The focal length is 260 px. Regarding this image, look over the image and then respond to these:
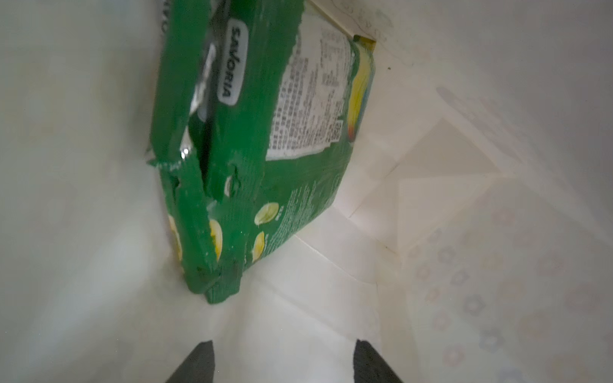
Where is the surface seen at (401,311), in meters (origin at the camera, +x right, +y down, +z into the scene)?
(0.089, 0.107, 0.245)

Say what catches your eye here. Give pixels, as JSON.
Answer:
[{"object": "green SAVORIA packet", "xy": [247, 143]}]

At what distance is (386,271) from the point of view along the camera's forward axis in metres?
0.256

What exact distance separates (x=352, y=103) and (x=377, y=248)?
145 mm

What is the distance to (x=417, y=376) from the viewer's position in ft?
0.732

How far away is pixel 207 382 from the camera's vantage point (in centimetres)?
7.6

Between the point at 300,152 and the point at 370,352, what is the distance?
0.092 meters

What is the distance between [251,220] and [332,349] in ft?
0.417

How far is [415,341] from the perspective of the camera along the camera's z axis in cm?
23.8

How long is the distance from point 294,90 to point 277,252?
122 mm

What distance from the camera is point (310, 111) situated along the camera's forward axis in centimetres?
13.4

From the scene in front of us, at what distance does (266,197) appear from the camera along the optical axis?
12.8 cm

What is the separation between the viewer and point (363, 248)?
0.832 ft

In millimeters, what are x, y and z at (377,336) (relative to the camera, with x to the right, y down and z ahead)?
(60, 117, 217)

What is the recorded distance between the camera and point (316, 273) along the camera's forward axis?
21.2 cm
